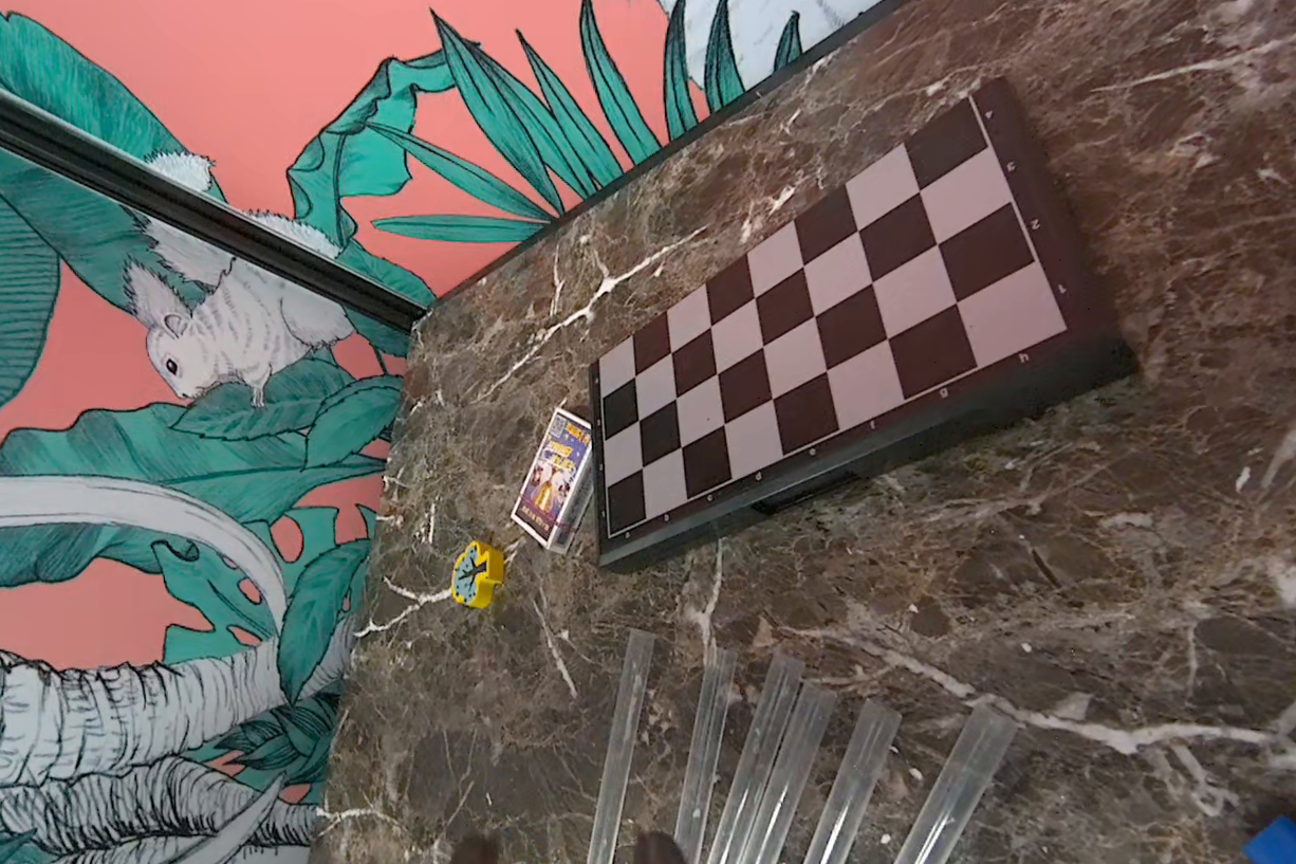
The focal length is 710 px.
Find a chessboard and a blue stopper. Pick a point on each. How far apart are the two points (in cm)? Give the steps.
Chessboard: pixel (911, 315), depth: about 32.8 cm
Blue stopper: pixel (1284, 848), depth: about 20.8 cm
Offset across the image: about 17.4 cm
Depth offset = 32.8 - 20.8 = 12.0 cm
Distance = sqrt(offset across the image^2 + depth offset^2) = sqrt(17.4^2 + 12.0^2) = 21.1 cm
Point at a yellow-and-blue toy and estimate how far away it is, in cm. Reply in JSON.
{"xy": [481, 567], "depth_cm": 57.5}
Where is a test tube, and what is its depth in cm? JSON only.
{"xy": [636, 637], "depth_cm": 43.3}
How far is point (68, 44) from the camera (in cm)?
59.4
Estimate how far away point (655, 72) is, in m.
0.54
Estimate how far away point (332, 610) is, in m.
0.80
